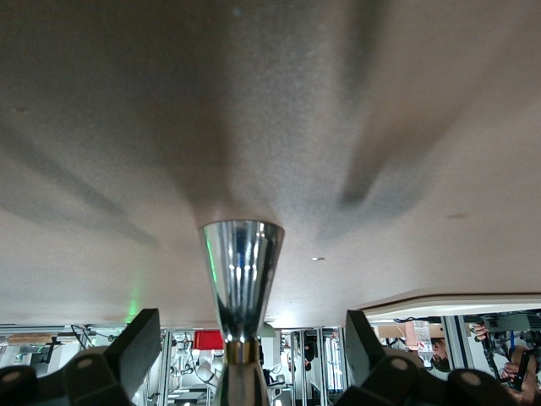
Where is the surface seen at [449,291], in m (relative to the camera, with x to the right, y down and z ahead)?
(0.213, 0.103, 0.394)

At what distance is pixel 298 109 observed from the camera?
0.073 meters

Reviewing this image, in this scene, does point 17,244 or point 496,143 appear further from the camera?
point 17,244

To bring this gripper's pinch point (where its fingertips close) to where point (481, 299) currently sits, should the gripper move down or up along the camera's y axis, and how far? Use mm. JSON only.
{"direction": "down", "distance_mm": 59}

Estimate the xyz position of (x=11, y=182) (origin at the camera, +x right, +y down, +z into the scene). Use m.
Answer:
(-0.083, -0.008, 0.103)

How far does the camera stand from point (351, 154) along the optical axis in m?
0.091

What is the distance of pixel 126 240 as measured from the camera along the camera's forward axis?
166 mm

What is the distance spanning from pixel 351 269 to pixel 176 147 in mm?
193

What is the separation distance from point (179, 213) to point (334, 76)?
0.089 metres

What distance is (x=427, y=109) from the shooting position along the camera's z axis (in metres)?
0.074

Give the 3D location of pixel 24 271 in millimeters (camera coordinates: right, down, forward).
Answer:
(-179, 46, 234)

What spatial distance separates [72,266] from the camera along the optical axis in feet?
0.719

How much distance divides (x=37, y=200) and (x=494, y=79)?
141mm

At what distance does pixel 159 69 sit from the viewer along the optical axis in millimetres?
61

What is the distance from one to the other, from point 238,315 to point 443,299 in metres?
0.381

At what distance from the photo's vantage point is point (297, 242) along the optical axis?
0.176m

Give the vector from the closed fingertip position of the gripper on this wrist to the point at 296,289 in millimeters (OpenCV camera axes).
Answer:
(35, 27, 188)

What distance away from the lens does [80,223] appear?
0.141 m

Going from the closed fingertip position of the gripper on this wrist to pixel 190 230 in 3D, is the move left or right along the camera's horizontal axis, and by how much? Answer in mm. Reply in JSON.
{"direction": "left", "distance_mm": 28}

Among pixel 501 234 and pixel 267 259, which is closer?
pixel 267 259

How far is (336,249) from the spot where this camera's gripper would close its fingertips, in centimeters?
6.6

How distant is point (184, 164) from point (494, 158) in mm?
91

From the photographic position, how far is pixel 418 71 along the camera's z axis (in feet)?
0.206

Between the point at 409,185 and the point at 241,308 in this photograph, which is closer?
the point at 409,185

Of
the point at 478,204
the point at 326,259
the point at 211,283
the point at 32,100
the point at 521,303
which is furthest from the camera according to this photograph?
the point at 521,303

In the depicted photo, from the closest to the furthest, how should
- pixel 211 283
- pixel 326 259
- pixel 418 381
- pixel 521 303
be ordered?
1. pixel 418 381
2. pixel 211 283
3. pixel 326 259
4. pixel 521 303
